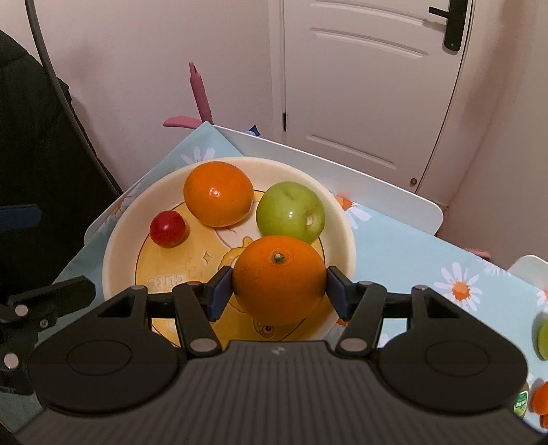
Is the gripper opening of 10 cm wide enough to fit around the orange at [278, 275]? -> Yes
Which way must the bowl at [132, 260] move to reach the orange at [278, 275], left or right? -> Right
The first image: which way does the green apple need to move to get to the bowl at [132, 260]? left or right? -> Left
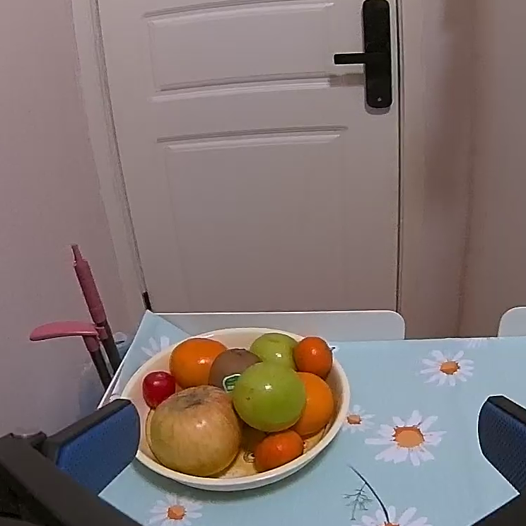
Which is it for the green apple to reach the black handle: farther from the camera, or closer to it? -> Farther
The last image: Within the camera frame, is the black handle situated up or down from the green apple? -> Up
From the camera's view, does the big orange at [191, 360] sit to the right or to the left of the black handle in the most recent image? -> Left
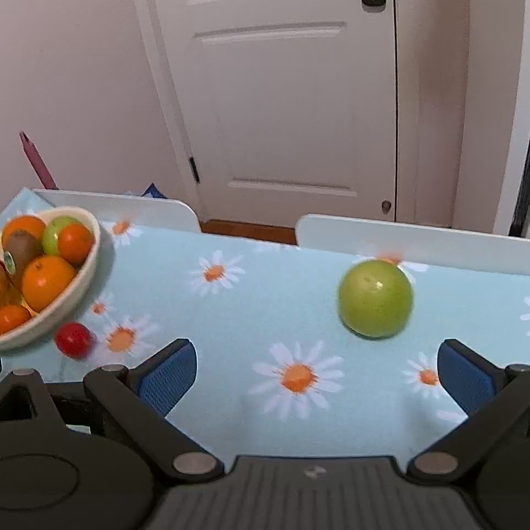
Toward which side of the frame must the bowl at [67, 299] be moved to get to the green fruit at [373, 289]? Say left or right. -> Right
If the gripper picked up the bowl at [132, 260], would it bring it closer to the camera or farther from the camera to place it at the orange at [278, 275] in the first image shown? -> Closer
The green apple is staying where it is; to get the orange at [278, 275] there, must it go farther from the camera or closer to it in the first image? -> Farther
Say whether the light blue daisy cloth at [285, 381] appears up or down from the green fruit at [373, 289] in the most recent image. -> Down
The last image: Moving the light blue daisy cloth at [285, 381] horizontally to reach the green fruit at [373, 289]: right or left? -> Right
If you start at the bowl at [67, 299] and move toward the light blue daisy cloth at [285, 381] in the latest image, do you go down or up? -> Down
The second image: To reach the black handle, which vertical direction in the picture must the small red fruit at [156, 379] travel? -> Up
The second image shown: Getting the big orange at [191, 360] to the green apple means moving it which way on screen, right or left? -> Right
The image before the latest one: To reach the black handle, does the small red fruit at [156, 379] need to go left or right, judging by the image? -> Right
